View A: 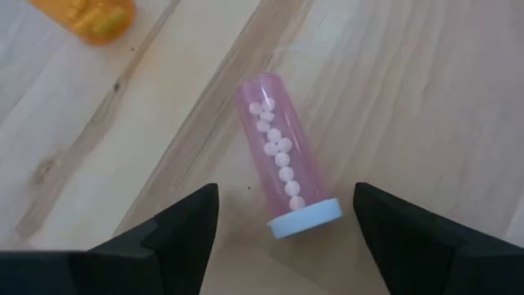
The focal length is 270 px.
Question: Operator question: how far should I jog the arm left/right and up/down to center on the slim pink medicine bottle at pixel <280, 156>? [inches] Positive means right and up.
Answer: (-0.1, 0.6)

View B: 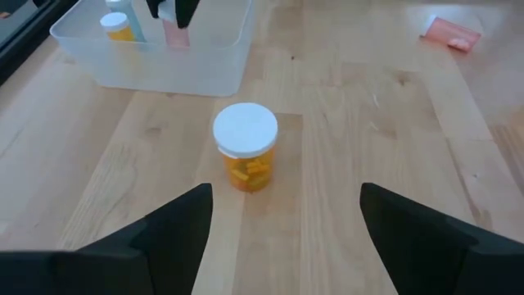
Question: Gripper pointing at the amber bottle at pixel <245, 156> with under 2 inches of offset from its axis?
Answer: Yes.

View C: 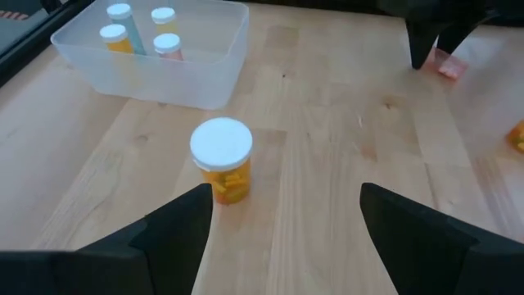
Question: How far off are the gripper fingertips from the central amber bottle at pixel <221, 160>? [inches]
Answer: 3.2

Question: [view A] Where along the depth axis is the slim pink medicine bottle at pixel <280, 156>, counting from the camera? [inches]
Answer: 4.4

